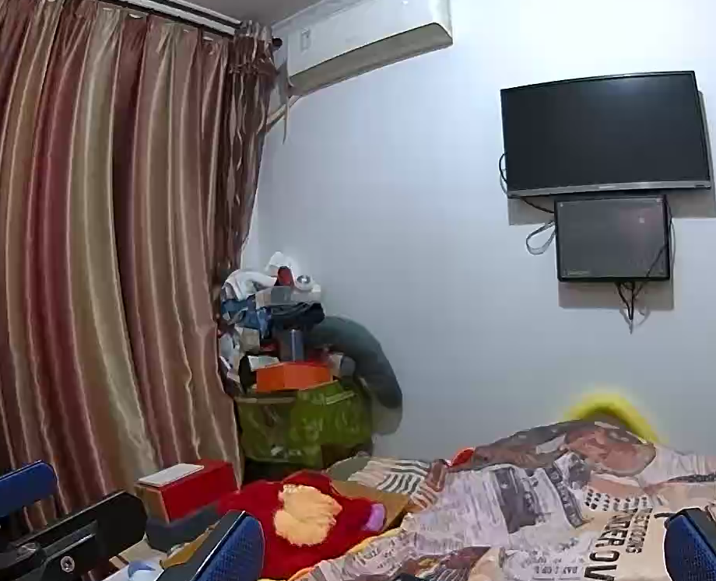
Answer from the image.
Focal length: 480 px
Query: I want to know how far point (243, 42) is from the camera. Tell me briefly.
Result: From the lens, point (243, 42) is about 228.1 centimeters away.
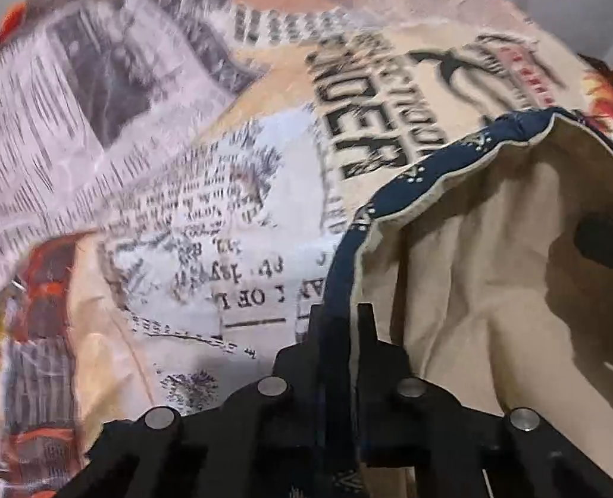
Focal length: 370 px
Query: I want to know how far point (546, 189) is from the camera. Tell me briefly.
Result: From the lens, point (546, 189) is about 12.2 centimeters away.
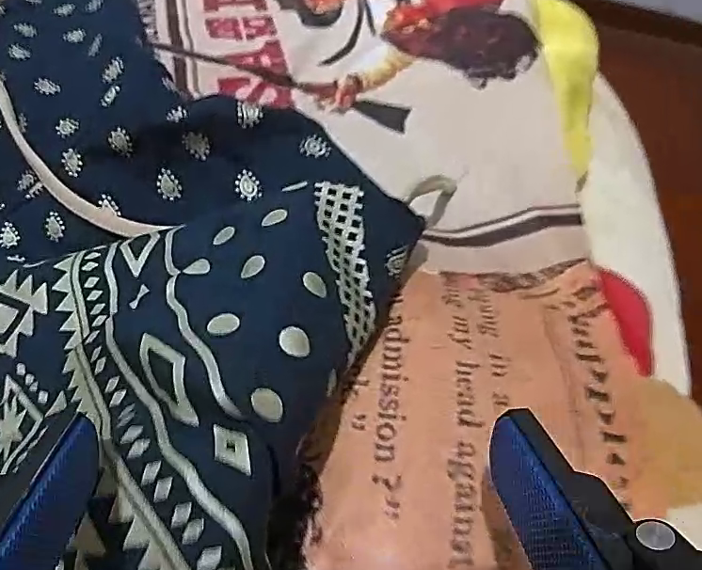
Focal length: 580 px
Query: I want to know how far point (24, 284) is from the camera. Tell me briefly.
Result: From the lens, point (24, 284) is about 17.6 centimeters away.
